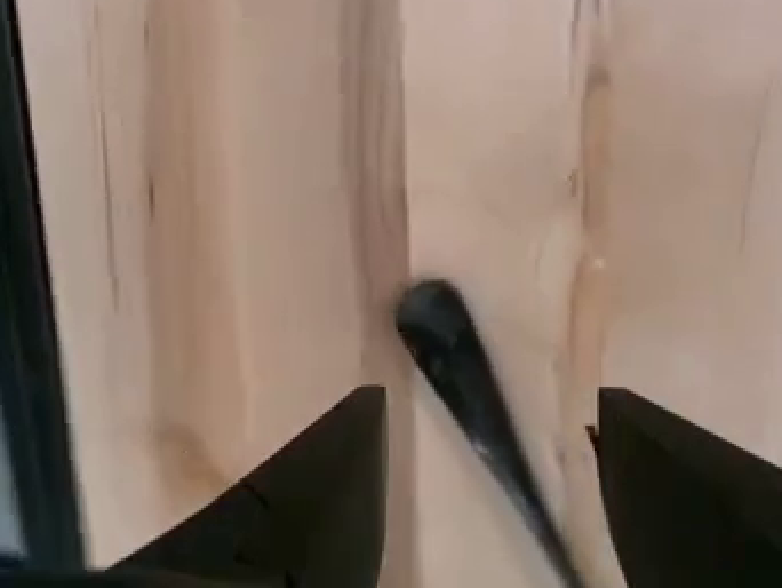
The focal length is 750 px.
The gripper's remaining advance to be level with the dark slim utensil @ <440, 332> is 6.0 centimetres.
